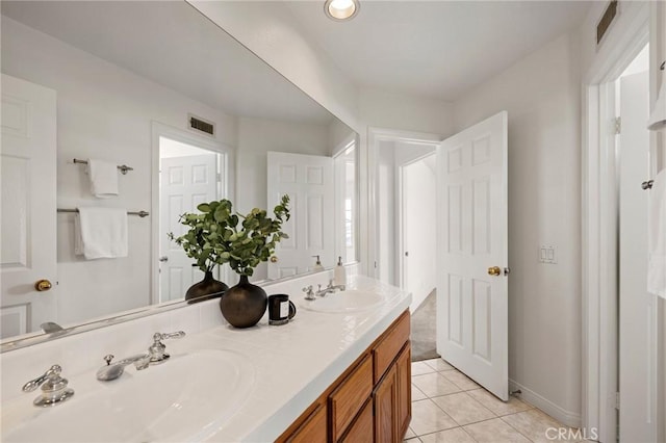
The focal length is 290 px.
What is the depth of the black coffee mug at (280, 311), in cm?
110.8
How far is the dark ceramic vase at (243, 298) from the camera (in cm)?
103.3
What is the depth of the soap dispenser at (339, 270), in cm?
182.5
